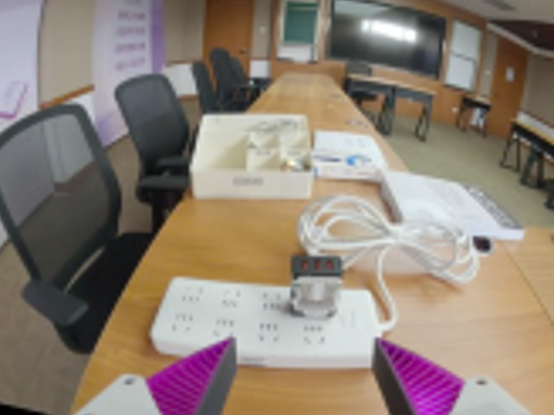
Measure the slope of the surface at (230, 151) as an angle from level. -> 58 deg
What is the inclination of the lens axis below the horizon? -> 30 deg
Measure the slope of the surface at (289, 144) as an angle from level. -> 26 deg
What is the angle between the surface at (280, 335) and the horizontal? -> 1 deg
